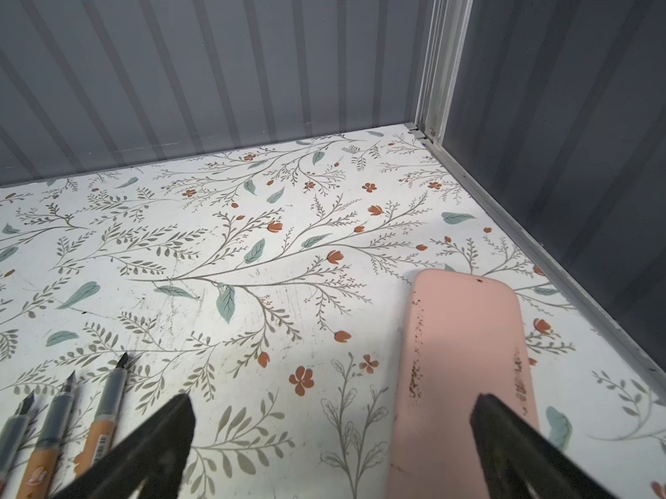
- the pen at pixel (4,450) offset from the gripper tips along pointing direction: 3 centimetres
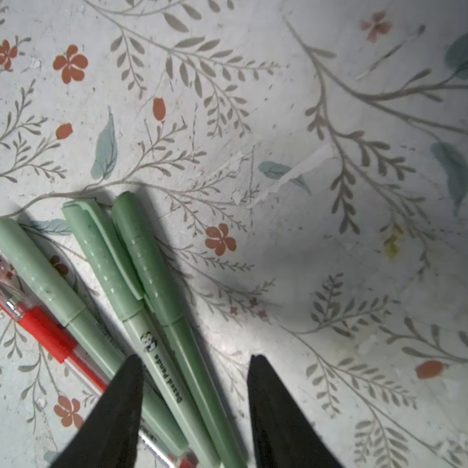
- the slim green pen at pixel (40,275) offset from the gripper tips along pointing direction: 5 centimetres
